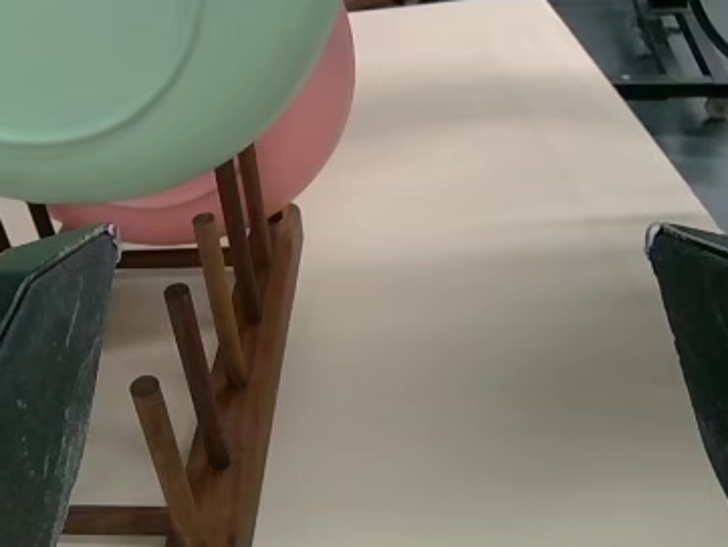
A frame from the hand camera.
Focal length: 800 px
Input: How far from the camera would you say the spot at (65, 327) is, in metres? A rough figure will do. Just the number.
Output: 0.08
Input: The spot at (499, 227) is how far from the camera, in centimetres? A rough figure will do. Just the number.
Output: 42
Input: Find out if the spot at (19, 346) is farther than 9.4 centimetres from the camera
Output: no
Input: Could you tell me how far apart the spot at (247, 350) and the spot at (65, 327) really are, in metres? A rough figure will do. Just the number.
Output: 0.26
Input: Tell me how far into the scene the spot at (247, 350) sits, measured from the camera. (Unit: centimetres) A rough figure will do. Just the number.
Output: 34
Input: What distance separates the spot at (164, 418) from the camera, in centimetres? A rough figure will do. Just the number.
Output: 23
